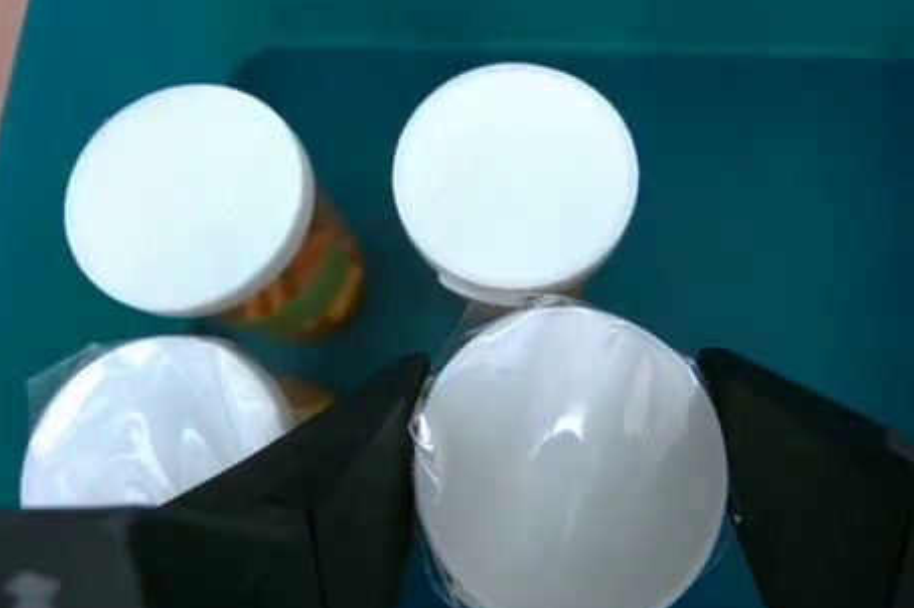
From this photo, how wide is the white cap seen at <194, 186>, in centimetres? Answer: 4.5 centimetres
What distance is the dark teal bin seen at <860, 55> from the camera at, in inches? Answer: 8.0 inches
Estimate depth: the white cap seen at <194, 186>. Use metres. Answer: 0.122 metres
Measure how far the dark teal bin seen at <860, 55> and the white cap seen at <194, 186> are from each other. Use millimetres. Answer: 197 millimetres
